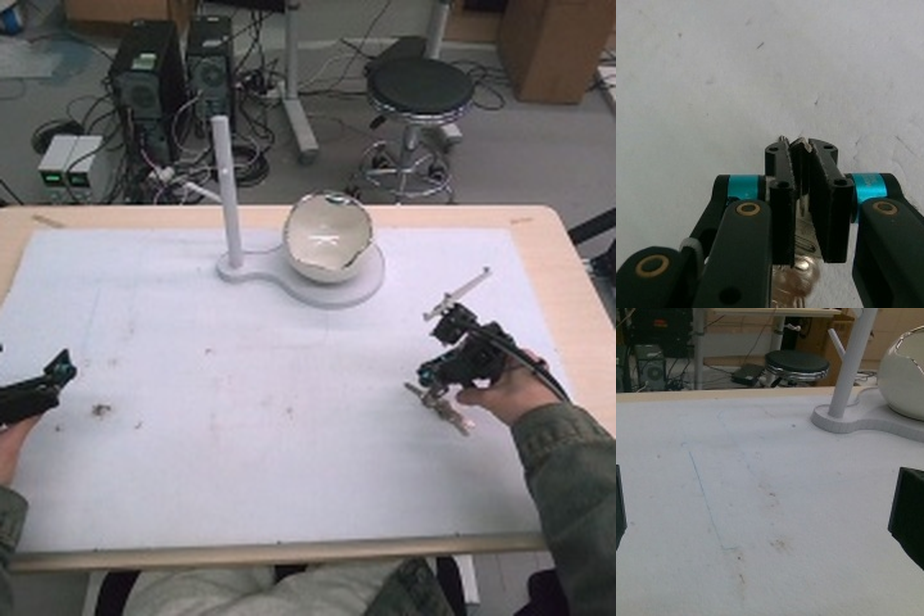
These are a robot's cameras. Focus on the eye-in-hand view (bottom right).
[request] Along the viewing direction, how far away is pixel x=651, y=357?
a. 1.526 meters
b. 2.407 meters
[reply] a.
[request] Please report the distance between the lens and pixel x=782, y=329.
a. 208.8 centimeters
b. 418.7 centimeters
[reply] a.
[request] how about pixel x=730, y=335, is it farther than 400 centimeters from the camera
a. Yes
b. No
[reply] b.
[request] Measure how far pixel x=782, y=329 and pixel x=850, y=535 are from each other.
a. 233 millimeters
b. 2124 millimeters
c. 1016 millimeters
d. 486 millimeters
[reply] b.
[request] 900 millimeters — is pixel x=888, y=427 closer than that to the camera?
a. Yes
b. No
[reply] a.
